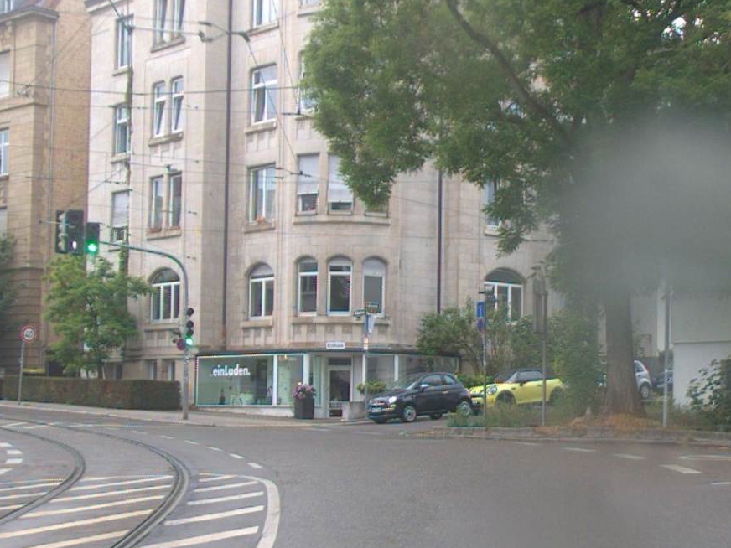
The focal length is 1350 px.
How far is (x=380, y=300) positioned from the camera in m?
55.8

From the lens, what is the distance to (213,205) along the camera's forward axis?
54.8 meters

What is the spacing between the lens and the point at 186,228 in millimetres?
55403

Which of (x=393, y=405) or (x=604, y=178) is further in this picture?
(x=393, y=405)

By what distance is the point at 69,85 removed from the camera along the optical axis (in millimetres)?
68659

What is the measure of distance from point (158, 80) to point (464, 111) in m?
26.4

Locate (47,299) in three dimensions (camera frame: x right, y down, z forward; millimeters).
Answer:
(-13651, 1082, 60884)

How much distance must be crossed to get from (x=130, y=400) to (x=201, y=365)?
294 cm

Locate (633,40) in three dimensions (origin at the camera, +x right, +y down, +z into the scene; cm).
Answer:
(513, -429, 2575)

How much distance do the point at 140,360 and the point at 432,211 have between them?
45.5 ft

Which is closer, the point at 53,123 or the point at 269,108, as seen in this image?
the point at 269,108

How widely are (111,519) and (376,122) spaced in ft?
64.9

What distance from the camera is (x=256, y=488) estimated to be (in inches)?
644

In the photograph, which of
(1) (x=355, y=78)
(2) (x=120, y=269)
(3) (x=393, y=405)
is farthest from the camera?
(2) (x=120, y=269)

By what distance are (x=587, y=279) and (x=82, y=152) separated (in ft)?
151

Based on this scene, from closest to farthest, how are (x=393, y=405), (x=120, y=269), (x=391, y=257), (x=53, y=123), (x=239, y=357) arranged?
(x=393, y=405) < (x=391, y=257) < (x=239, y=357) < (x=120, y=269) < (x=53, y=123)

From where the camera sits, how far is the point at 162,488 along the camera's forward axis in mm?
17017

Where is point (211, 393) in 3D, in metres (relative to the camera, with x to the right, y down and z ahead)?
(-5.96, 4.46, 54.01)

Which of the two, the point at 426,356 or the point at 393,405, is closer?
the point at 393,405

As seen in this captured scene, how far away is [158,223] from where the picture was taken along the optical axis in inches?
2254

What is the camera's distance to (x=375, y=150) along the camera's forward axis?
3311 cm

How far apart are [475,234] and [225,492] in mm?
37021

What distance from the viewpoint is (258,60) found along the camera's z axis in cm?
5434
